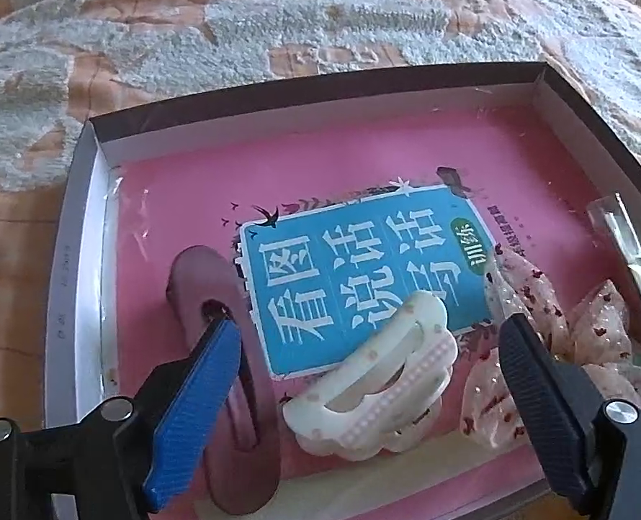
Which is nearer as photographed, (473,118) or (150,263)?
(150,263)

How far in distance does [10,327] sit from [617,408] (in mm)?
244

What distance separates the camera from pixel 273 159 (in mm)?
246

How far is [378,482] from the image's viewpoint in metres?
0.157

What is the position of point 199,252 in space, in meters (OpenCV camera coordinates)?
(-0.055, -0.003, 0.194)

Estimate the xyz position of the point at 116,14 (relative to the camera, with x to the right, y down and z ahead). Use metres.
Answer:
(-0.200, -0.223, 0.340)

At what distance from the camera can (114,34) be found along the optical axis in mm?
322

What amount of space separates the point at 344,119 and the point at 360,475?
0.195 meters

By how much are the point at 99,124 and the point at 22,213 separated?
7.3 centimetres

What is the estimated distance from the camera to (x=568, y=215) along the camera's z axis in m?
0.226

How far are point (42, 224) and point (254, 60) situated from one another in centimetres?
18.9

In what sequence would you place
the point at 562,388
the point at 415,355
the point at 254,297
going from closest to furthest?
1. the point at 562,388
2. the point at 415,355
3. the point at 254,297

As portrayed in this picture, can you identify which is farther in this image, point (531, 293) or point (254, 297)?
point (254, 297)

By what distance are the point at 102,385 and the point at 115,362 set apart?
1.3 centimetres

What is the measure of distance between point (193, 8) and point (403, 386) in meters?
0.361

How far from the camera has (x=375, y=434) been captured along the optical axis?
143 mm

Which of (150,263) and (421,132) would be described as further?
(421,132)

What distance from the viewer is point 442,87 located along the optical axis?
0.256m

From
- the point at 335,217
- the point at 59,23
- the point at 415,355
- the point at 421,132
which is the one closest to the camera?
the point at 415,355

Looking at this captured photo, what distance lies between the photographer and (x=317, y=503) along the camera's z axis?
0.152 meters

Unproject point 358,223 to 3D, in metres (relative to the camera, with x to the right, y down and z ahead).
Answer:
(0.019, -0.018, 0.220)

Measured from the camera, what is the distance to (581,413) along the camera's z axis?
0.231 ft

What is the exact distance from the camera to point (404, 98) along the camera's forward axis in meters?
0.256
